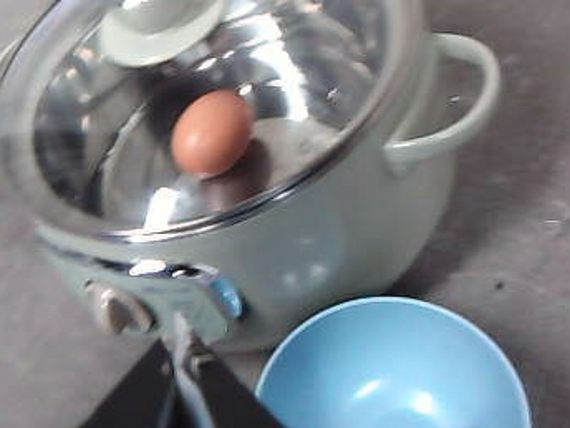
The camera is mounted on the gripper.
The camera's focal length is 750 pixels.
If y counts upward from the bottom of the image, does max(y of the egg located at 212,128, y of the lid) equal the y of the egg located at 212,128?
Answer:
no
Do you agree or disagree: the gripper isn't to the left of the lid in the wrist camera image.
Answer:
disagree
